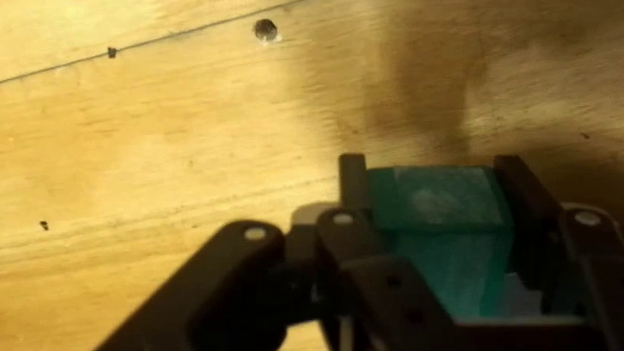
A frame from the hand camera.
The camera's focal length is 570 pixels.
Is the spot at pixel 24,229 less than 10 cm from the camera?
no
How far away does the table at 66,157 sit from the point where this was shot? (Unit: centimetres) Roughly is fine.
28 cm
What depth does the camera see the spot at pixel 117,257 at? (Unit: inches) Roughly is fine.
12 in
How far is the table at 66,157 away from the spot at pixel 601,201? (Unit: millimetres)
241 mm
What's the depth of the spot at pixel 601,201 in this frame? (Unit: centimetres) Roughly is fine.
23 cm
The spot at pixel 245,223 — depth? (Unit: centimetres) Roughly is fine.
12 cm
